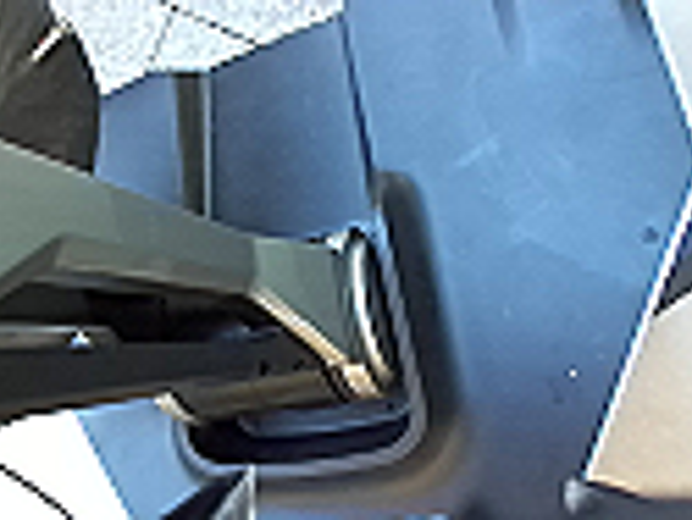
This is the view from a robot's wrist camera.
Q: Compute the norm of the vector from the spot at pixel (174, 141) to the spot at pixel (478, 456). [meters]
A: 0.407
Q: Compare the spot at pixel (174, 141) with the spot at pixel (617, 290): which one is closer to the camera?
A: spot at pixel (617, 290)
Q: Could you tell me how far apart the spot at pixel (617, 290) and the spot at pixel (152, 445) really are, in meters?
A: 0.417
